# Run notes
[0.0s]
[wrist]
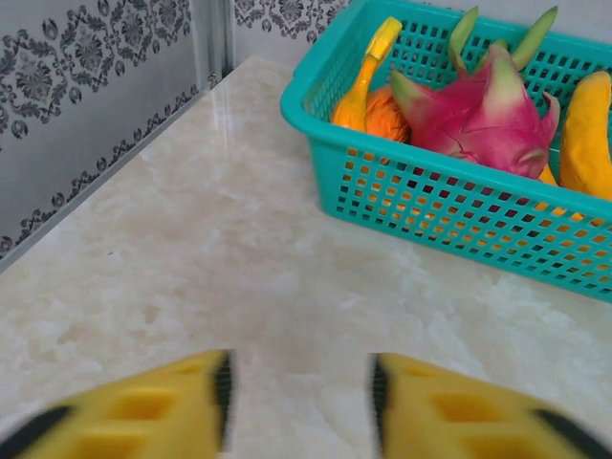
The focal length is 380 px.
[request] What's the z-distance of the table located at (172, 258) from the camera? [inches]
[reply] 10.8 inches
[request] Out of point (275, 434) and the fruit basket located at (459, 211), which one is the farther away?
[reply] The fruit basket located at (459, 211)
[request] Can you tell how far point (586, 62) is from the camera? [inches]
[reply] 14.3 inches
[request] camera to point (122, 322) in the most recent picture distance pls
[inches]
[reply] 9.4 inches
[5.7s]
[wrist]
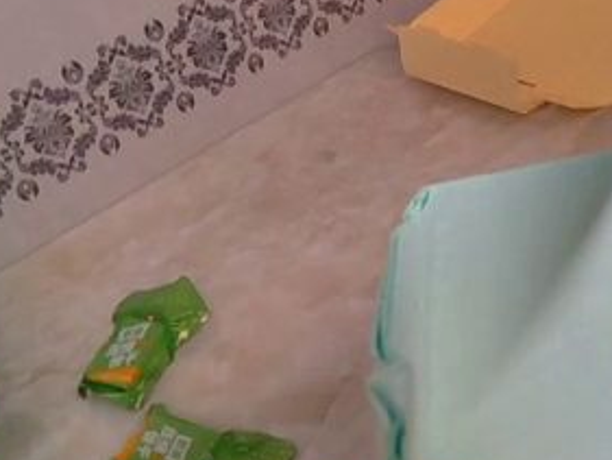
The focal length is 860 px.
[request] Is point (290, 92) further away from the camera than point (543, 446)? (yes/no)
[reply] Yes
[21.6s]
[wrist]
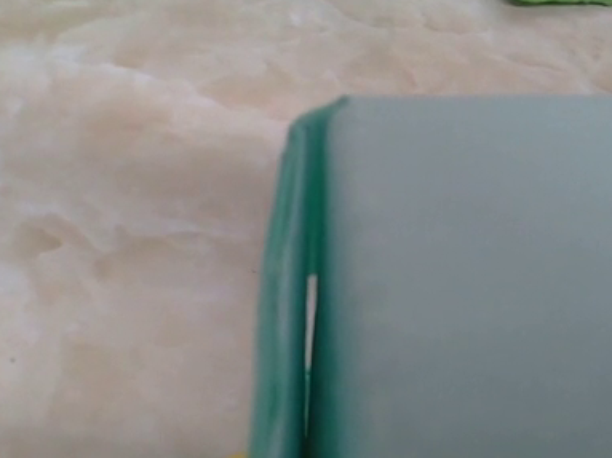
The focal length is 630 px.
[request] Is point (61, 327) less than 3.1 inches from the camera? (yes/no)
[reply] No
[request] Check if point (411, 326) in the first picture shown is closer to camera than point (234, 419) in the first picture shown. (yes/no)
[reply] No
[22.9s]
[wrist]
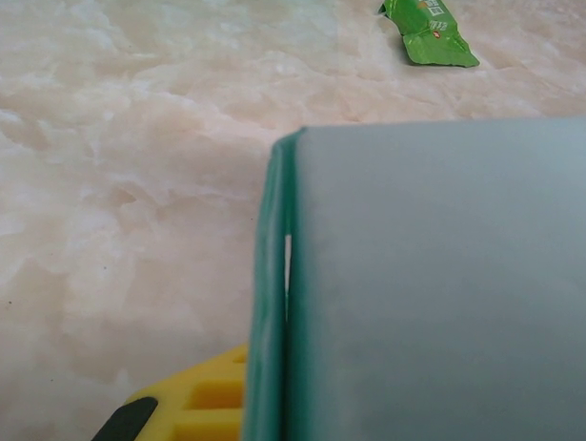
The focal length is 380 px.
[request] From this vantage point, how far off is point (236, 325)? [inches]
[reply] 6.4 inches
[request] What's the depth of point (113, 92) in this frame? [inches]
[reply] 8.5 inches
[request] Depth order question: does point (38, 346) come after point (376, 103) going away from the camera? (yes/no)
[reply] No
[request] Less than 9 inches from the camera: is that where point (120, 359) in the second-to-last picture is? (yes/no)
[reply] Yes
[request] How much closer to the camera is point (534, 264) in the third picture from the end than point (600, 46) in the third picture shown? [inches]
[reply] 7.0 inches
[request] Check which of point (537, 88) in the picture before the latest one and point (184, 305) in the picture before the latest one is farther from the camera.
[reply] Point (537, 88) in the picture before the latest one
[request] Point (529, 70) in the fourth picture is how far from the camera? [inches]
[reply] 12.1 inches
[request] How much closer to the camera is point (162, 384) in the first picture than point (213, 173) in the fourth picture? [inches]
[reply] 5.1 inches
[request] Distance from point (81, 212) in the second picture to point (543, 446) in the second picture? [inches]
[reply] 20.7 inches
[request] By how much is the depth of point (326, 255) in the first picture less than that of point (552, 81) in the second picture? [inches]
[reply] 11.2 inches
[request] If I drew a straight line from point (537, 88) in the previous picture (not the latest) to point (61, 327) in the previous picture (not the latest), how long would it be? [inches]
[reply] 7.9 inches
